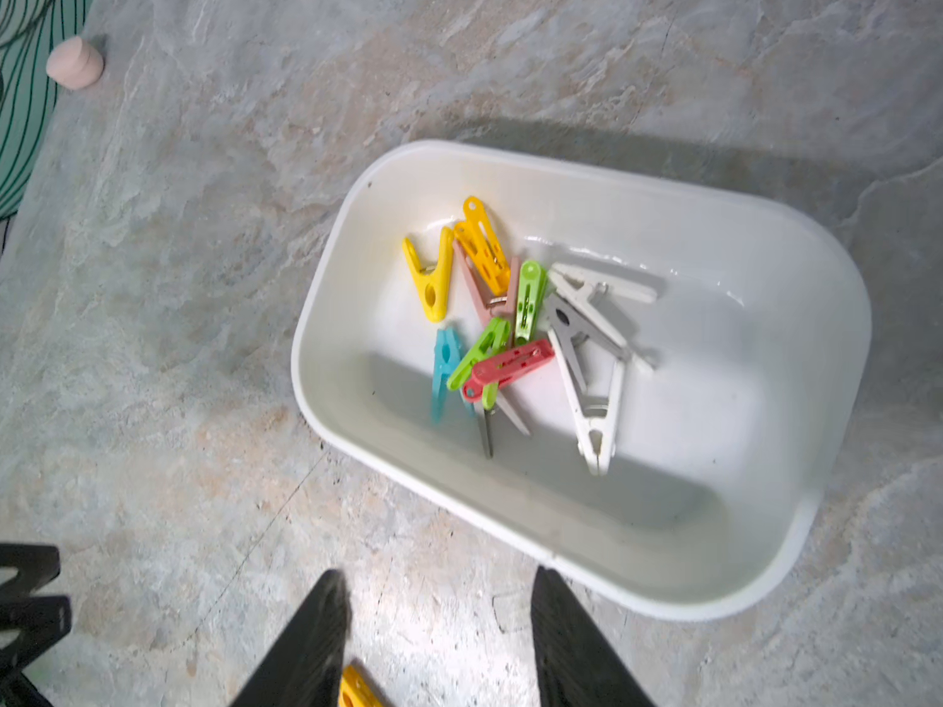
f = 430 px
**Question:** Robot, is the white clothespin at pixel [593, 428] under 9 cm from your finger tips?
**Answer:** no

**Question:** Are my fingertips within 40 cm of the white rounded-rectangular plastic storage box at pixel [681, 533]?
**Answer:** yes

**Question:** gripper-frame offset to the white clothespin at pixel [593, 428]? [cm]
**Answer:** Using the gripper's own axes, the move from the fingertips to the white clothespin at pixel [593, 428] is 8.9 cm to the right, 5.1 cm down and 13.0 cm forward.

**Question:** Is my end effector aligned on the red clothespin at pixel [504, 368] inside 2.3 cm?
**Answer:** no

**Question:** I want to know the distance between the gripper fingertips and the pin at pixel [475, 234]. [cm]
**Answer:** The distance from the fingertips to the pin at pixel [475, 234] is 20.8 cm.

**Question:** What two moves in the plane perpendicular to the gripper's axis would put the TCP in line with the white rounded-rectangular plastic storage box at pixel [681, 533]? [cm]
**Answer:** To center the white rounded-rectangular plastic storage box at pixel [681, 533] on the tool axis, the gripper moves 12.7 cm to the right and 8.6 cm down.

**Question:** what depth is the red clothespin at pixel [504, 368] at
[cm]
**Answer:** By my estimate, the red clothespin at pixel [504, 368] is 24.2 cm from the camera.

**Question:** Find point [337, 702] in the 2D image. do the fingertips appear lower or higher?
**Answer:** The fingertips are higher in the 2D image.

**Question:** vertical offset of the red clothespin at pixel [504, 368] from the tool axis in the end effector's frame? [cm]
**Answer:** For the arm to point straight at the red clothespin at pixel [504, 368], its up/down shift in gripper coordinates is 2.8 cm down.

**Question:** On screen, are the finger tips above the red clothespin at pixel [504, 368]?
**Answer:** No.

